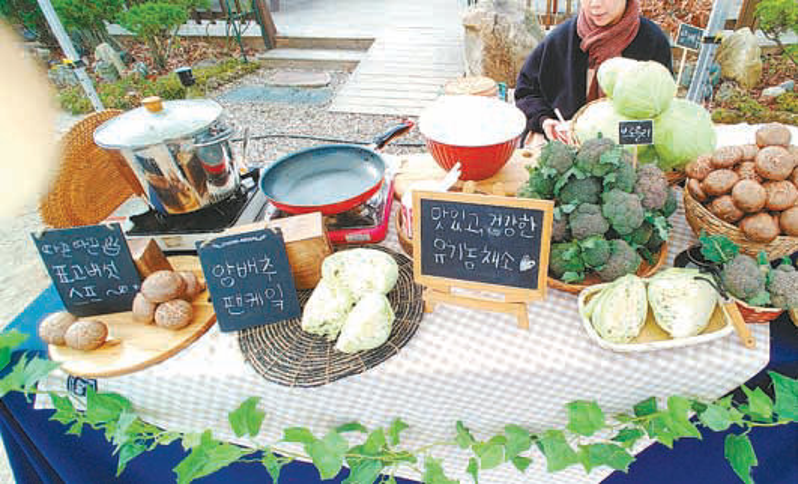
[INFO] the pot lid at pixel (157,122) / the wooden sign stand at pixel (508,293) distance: 83 centimetres
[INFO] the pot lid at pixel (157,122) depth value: 111 centimetres
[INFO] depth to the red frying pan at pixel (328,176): 124 centimetres
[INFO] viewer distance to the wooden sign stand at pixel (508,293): 100 centimetres
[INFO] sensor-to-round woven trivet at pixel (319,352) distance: 100 centimetres
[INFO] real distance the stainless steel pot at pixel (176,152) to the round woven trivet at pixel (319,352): 53 centimetres
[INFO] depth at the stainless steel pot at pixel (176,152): 110 centimetres
